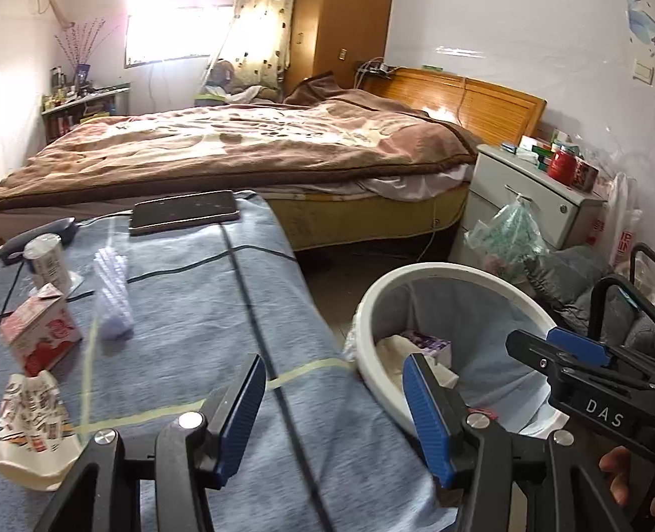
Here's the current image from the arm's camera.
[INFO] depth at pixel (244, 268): 0.3 meters
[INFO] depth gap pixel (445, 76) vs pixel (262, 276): 1.1 meters
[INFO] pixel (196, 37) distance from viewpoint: 1.9 meters
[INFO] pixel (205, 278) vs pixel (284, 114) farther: pixel (284, 114)
